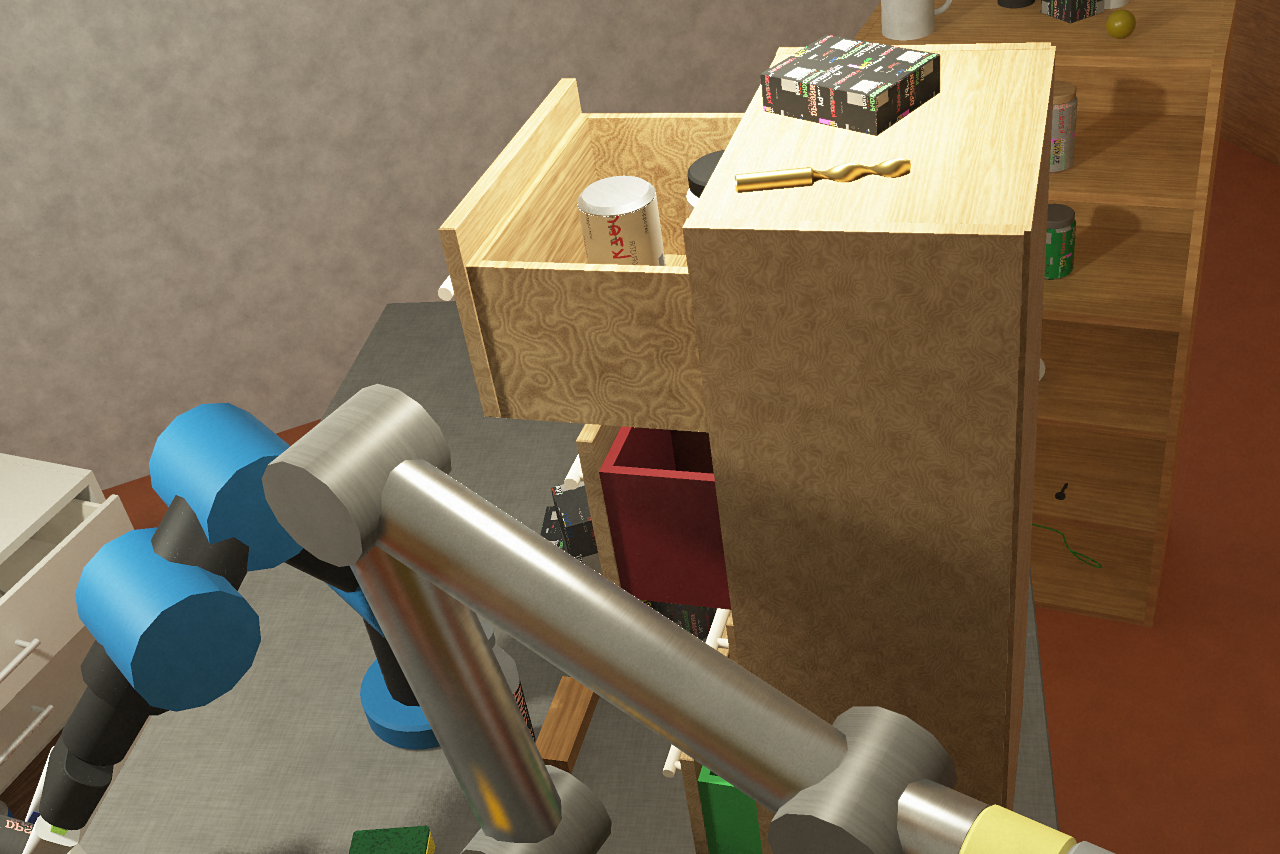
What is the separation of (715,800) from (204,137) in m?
2.433

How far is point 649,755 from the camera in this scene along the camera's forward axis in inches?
52.26

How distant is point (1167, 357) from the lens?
2518mm

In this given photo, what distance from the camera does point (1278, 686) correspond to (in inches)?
96.55

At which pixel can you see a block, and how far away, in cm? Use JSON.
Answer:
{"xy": [566, 724], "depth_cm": 134.6}

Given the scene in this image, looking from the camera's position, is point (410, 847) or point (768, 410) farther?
point (410, 847)

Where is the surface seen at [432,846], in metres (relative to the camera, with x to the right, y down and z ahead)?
(-0.194, 0.393, 1.261)

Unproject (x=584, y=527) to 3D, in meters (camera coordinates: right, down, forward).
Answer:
(-0.054, 0.097, 1.301)

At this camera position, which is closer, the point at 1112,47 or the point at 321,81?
the point at 1112,47

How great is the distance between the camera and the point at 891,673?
3.141 ft

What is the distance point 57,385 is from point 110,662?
2.413m

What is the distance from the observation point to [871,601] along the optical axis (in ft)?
3.021

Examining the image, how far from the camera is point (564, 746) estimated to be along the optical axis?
1324 millimetres

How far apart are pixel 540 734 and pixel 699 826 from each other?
23.6cm

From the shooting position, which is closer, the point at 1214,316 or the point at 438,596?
the point at 438,596

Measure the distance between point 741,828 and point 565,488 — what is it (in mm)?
377

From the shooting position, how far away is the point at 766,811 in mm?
1094

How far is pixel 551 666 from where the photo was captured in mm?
1443

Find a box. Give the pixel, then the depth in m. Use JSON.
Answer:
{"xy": [851, 84], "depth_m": 0.852}
